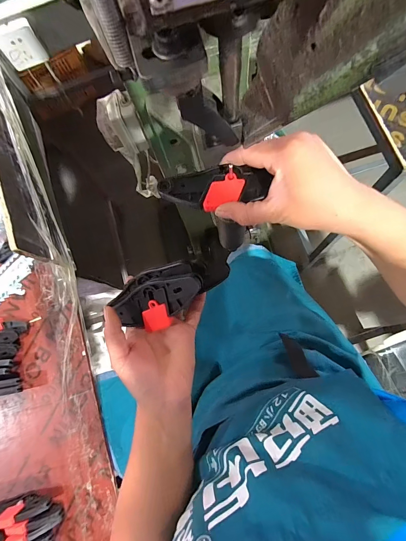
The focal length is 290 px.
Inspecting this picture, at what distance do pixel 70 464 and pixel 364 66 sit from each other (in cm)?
66.3

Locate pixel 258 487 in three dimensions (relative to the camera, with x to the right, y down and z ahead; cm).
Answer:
(4.5, 17.7, 23.8)

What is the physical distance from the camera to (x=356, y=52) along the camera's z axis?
0.442 feet

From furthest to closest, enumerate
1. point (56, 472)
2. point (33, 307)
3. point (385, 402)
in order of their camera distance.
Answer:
point (33, 307), point (56, 472), point (385, 402)

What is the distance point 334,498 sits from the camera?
0.196 metres

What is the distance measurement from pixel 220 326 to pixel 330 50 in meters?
0.578

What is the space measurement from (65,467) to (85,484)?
0.152 ft

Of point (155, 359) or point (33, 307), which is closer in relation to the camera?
point (155, 359)

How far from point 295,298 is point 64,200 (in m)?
1.288

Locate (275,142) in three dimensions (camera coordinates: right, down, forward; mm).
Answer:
(61, -108, 247)

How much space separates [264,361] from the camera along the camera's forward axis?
48.1 cm

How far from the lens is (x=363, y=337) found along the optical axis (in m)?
1.187

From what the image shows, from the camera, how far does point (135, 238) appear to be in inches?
58.09

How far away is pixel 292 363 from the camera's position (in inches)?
17.45

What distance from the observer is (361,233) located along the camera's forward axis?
0.866 ft

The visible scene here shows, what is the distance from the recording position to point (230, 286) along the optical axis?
2.223 feet

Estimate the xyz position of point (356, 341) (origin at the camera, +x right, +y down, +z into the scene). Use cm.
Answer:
(63.2, 29.1, 120.0)

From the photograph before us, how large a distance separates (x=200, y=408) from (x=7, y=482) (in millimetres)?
384

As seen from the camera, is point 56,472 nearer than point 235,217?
No

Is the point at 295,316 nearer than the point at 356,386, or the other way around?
the point at 356,386

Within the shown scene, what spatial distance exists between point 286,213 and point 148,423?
25.5 cm

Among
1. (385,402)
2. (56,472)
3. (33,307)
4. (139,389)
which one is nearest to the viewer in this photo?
(385,402)

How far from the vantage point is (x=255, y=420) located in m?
0.330
